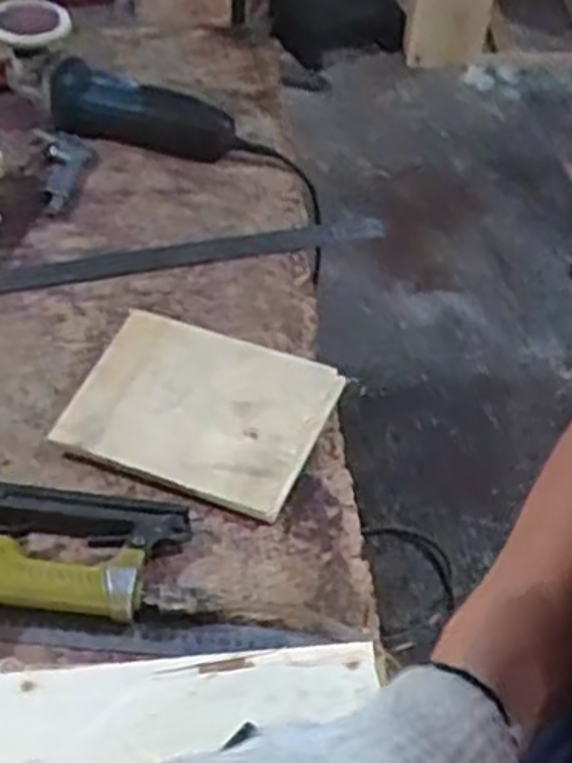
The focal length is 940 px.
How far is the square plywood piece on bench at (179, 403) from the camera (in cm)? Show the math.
Opposite edges: (90, 371), (313, 450)
Physical span ≈ 20.8 cm
Span in the image = sqrt((313 - 90)^2 + (450 - 371)^2) = 237 px
Depth = focal length * physical span / span in the image = 940 * 20.8 / 237 = 82.5 cm
